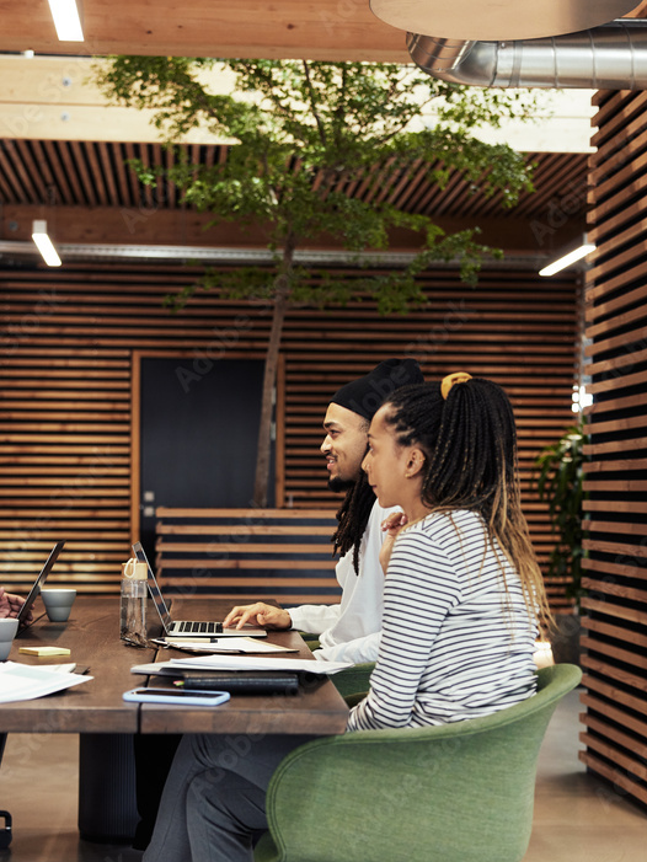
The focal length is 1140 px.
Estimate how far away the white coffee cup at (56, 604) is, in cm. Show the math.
Endpoints: (40, 594), (76, 594)
True size: about 10.6 cm
Apparent size = 76 - 40 = 36 px
Depth = focal length * true size / apparent size = 1140 * 10.6 / 36 = 335.7 cm
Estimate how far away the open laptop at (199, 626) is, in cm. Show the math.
Endpoints: (136, 542), (265, 635)
True size: about 42.9 cm
Apparent size = sqrt((265 - 136)^2 + (635 - 542)^2) = 159 px
Depth = focal length * true size / apparent size = 1140 * 42.9 / 159 = 307.6 cm
